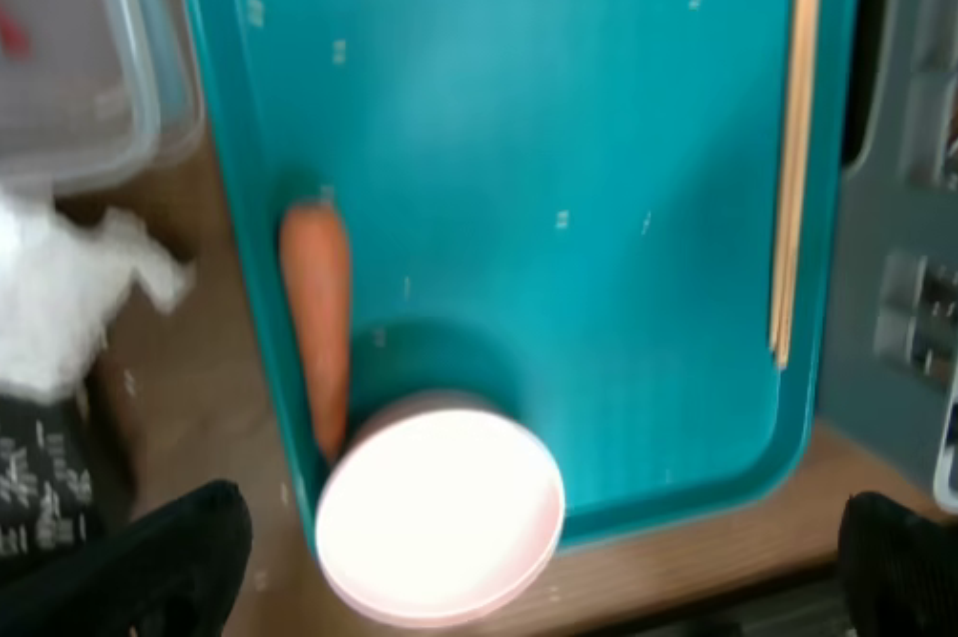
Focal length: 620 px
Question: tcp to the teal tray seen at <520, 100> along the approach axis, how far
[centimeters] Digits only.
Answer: 23.2

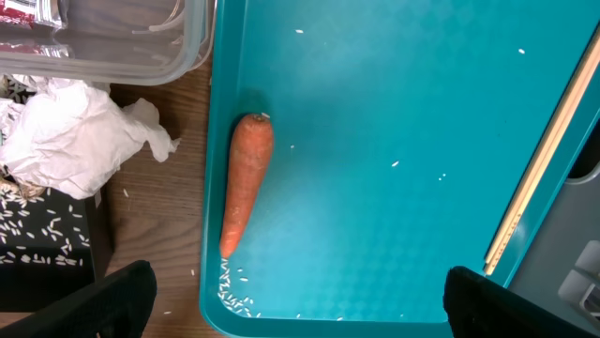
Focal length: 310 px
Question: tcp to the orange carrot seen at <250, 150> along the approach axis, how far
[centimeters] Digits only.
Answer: 12.3

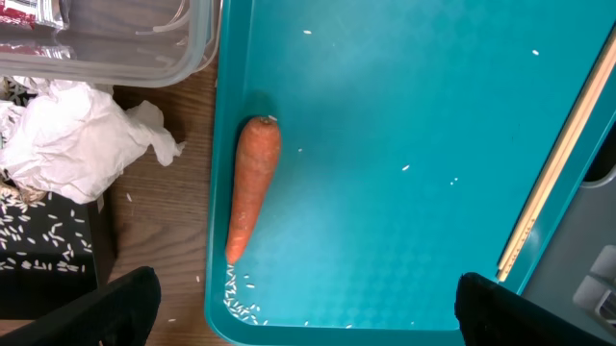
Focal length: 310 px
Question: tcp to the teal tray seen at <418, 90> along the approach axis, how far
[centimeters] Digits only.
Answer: 16.4

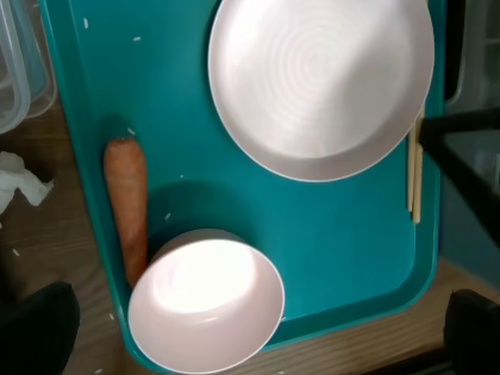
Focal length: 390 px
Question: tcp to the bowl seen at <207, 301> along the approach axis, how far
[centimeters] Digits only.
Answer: 17.9

